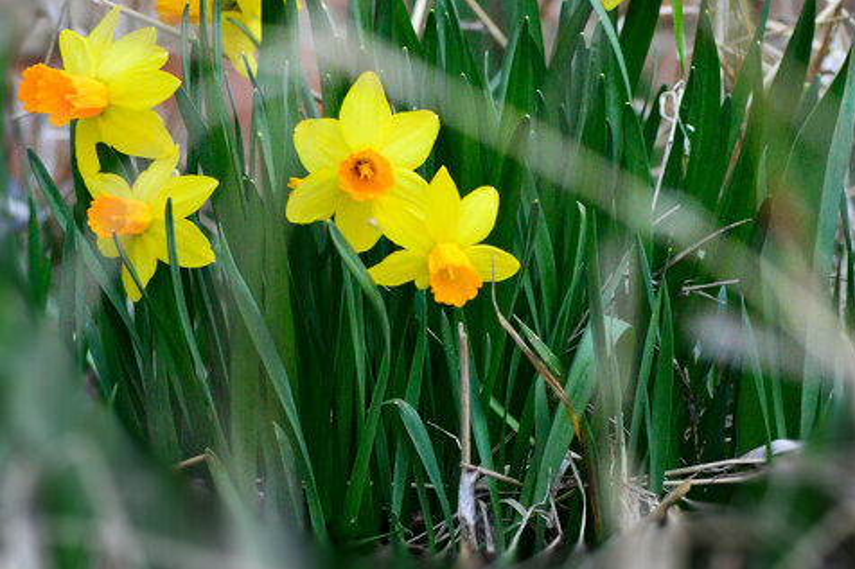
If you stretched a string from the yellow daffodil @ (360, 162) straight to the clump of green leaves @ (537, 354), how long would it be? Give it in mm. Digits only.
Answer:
132
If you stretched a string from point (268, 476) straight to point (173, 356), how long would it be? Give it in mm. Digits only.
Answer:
70
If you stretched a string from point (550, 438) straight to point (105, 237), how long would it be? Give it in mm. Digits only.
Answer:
218
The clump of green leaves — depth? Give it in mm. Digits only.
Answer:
981
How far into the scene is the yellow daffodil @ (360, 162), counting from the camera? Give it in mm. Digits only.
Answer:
919
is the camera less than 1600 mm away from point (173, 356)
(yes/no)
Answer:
yes
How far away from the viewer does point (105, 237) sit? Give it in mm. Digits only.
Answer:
939
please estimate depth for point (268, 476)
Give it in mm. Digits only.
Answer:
967
